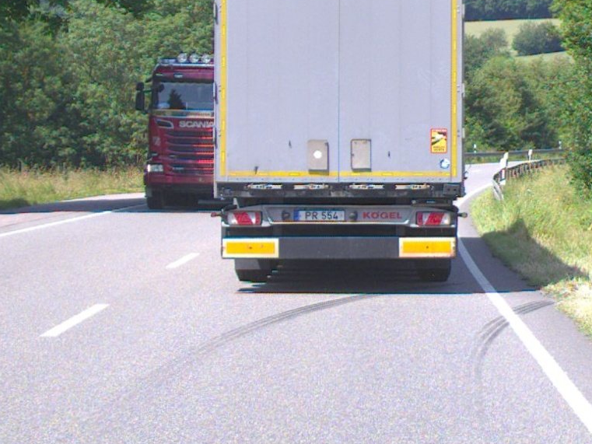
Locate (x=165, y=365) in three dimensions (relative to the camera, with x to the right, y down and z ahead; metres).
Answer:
(-0.88, 0.96, 18.09)

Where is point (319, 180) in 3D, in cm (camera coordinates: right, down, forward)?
(23, -40, 2612)

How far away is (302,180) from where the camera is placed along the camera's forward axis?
26150mm

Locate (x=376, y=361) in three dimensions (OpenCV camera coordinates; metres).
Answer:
(0.56, 0.96, 18.36)

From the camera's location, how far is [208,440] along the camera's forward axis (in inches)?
536

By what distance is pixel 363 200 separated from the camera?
29640mm

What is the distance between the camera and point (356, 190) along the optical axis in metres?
26.1

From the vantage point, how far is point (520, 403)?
50.7 feet

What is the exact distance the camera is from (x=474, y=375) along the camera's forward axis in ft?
57.0

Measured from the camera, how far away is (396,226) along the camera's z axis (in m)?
28.7

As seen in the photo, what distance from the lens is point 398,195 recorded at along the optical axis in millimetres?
29564

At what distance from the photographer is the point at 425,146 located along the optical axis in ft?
85.5
